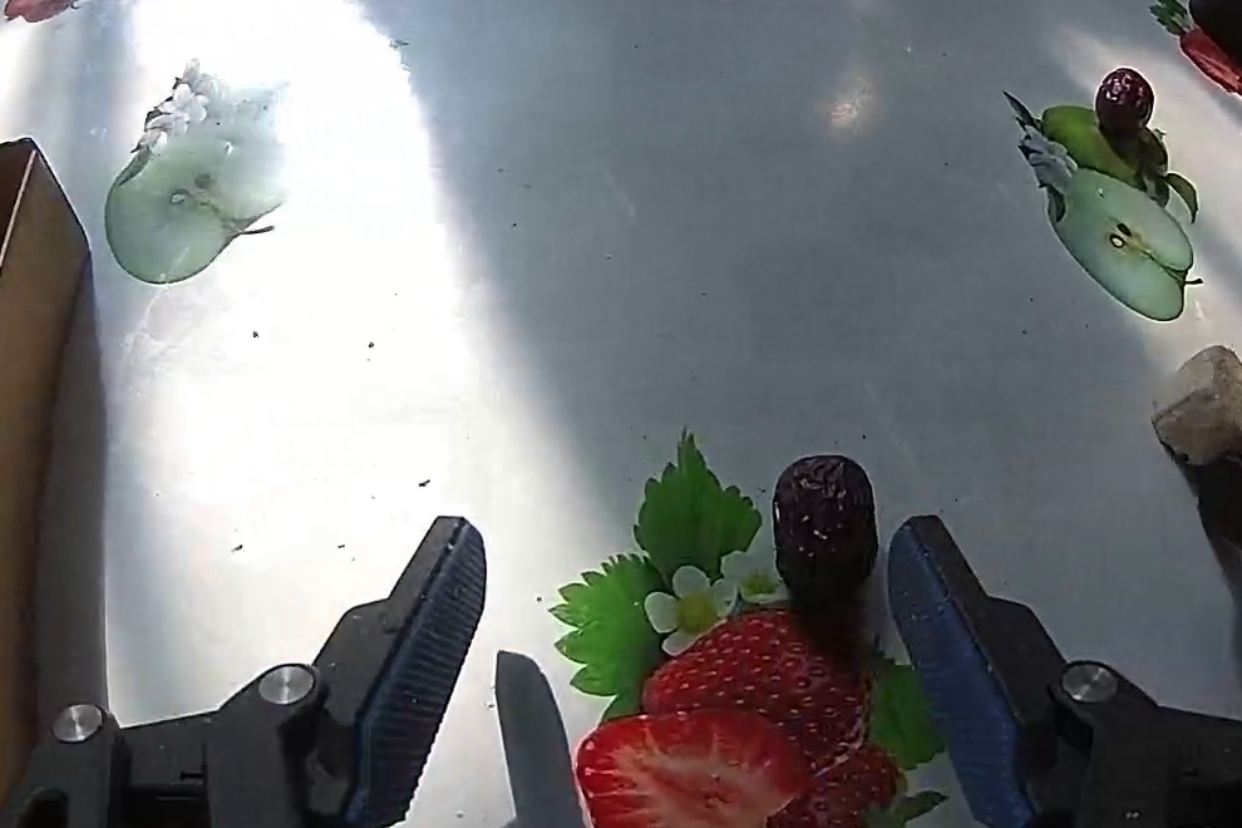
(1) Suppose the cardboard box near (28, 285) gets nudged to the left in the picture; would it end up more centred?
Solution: no
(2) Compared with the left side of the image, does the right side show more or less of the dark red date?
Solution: more
